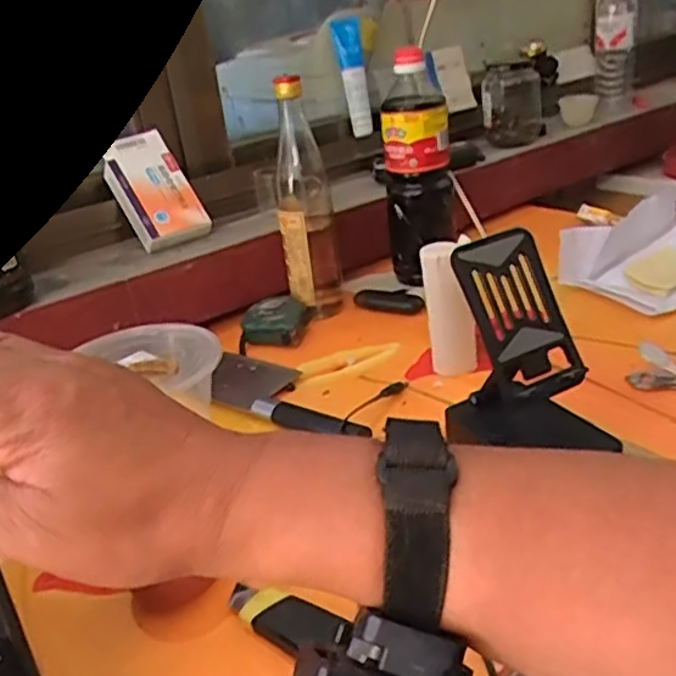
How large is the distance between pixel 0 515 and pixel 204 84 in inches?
28.72

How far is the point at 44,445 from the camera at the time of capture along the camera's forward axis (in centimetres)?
23.5

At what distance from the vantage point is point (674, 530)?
0.228 metres

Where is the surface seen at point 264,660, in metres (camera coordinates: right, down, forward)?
(-0.042, 0.185, 0.417)

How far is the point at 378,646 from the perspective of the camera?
0.772 feet

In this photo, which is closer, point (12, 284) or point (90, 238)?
point (12, 284)

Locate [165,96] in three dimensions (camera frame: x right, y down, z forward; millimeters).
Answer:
(-203, -282, 860)

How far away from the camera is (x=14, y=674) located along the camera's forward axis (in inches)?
10.96

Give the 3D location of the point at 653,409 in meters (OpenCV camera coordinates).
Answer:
(0.257, 0.058, 0.592)

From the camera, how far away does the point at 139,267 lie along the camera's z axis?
2.502 feet

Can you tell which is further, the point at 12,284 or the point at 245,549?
the point at 12,284

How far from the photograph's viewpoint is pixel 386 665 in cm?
23.4

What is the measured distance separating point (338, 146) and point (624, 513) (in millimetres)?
873

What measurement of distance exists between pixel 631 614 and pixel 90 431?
179 millimetres

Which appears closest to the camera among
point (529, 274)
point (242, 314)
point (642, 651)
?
point (642, 651)

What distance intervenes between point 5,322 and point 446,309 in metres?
0.396

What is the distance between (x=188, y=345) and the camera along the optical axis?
637mm

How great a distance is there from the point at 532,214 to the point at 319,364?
434mm

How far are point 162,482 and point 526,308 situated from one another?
0.331m

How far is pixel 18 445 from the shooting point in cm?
23.8

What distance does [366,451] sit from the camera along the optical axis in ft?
0.842

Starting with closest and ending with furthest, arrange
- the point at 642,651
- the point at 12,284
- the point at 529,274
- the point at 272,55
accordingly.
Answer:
the point at 642,651 → the point at 529,274 → the point at 12,284 → the point at 272,55

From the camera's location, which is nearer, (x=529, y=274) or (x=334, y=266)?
(x=529, y=274)
